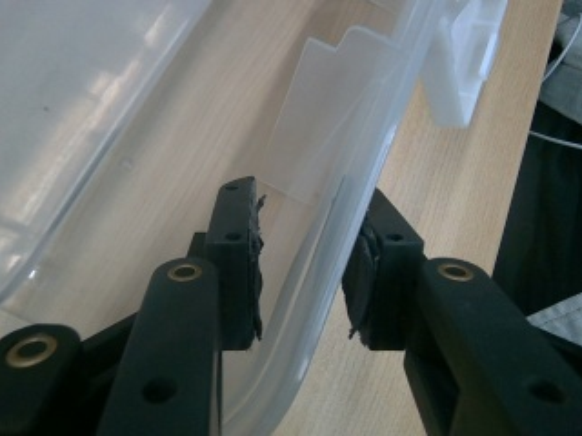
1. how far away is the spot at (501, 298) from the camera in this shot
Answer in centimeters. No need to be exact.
Roughly 7 cm
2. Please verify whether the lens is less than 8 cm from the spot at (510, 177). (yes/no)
No
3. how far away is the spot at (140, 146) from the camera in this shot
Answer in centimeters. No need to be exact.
Roughly 17 cm
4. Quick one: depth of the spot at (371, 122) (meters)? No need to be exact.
Roughly 0.08 m
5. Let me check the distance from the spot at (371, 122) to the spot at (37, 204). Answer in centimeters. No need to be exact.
Roughly 14 cm
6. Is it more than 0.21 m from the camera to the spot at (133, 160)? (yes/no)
No
